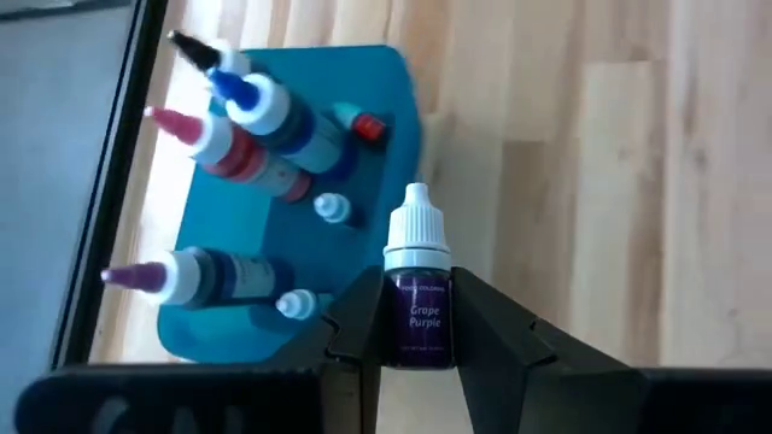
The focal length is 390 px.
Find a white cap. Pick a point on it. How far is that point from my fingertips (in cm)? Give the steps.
Where the fingertips would meet: pixel (425, 289), depth ≈ 11.0 cm
White cap: pixel (416, 248), depth ≈ 9.9 cm
Forward = object depth − fingertip depth = 9.9 − 11.0 = -1.1 cm
Right of the fingertips ≈ -0.3 cm
Down from the fingertips ≈ -1.2 cm
Total distance = √(forward² + right² + down²) = √((-1.1)² + (-0.3)² + (-1.2)²) = 1.7 cm
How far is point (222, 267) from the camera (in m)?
0.215
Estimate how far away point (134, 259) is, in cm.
33.3
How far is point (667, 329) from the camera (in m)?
0.198
